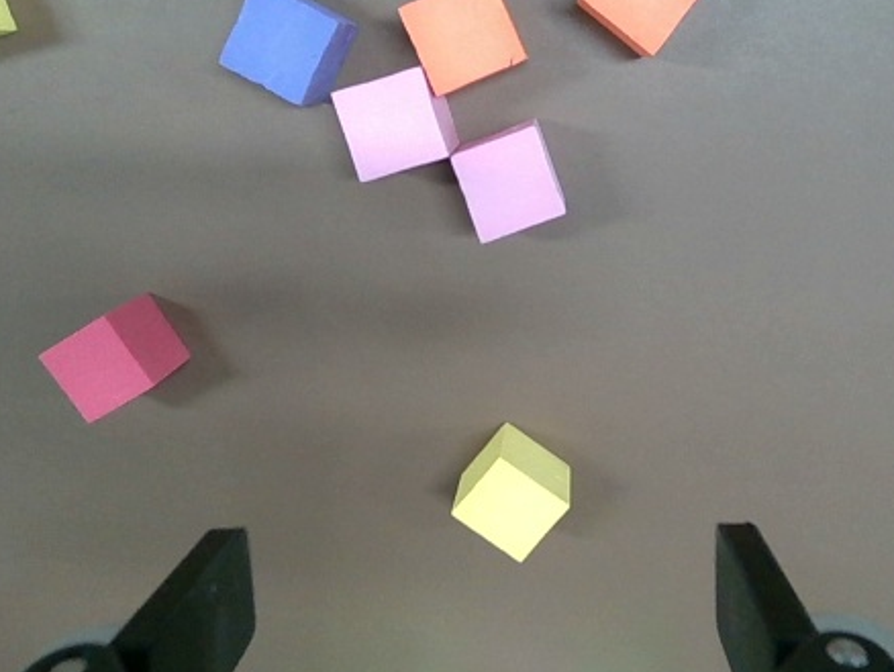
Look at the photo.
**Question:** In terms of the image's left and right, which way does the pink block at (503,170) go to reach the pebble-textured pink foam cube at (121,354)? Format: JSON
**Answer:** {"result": "left"}

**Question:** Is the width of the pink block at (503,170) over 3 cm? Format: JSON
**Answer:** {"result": true}

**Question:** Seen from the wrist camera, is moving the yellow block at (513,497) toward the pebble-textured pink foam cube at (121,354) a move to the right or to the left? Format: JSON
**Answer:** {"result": "left"}

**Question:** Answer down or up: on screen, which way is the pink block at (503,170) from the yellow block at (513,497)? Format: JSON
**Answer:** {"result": "up"}

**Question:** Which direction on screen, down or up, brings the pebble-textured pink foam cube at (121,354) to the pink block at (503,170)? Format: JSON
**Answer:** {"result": "up"}

